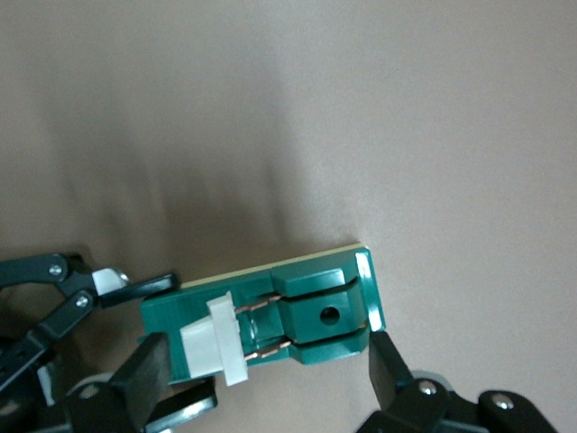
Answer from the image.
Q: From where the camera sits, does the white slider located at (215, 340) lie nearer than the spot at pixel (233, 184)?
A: yes
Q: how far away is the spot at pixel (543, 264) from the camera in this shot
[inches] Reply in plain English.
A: The spot at pixel (543, 264) lies at roughly 8.1 inches from the camera.
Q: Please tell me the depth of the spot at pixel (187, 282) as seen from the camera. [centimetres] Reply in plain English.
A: The distance from the camera to the spot at pixel (187, 282) is 19.7 centimetres.
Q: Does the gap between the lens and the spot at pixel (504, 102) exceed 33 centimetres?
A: no
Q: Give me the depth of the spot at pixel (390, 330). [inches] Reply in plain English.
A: From the lens, the spot at pixel (390, 330) is about 8.1 inches away.
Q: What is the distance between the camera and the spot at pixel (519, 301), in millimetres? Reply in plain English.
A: Seen from the camera, the spot at pixel (519, 301) lies at a depth of 206 millimetres.
